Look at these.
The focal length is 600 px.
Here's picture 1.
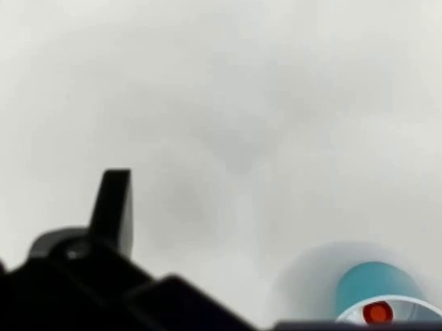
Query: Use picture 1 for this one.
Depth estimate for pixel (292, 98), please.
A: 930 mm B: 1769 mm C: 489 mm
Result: C
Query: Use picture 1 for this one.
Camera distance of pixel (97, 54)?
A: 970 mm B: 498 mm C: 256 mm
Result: B
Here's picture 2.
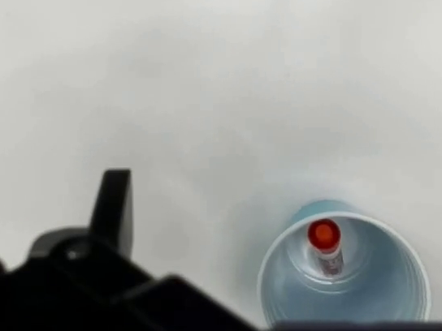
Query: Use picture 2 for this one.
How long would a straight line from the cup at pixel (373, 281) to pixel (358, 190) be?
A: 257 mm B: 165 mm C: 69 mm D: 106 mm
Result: C
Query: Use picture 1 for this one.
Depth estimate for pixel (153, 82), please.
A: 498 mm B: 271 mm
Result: A
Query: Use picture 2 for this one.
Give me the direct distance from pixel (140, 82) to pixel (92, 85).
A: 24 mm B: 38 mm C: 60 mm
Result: B
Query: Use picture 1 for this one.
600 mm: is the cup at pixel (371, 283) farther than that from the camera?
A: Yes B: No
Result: B
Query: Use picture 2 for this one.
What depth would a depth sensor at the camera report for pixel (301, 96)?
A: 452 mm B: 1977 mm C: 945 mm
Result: A
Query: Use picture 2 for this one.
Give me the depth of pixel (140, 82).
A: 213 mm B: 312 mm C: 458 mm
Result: C
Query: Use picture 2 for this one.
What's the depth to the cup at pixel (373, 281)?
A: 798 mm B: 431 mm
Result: B
